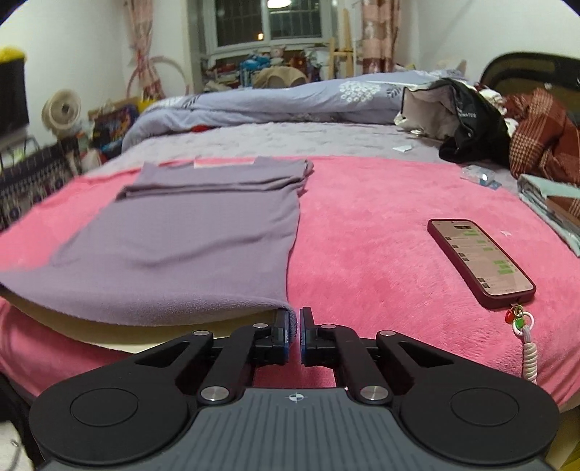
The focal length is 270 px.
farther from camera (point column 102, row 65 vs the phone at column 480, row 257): point column 102, row 65
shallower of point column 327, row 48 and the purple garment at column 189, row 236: the purple garment at column 189, row 236
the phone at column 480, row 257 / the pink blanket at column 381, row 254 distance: 11.5 cm
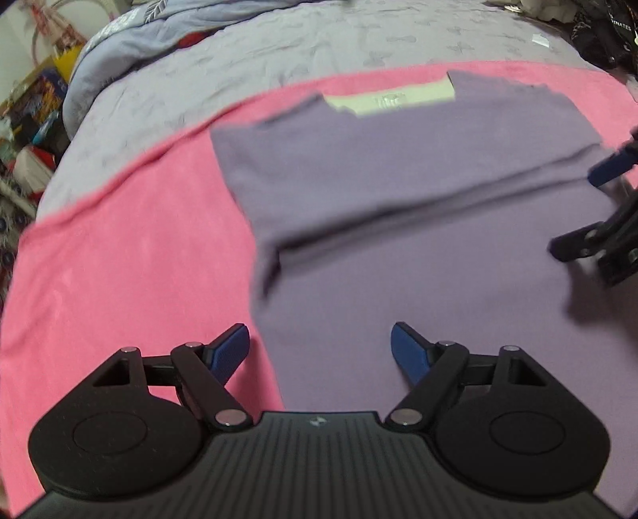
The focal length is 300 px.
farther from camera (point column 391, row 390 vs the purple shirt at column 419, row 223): the purple shirt at column 419, row 223
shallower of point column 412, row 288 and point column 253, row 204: point column 412, row 288
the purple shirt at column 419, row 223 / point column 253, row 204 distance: 10.7 cm
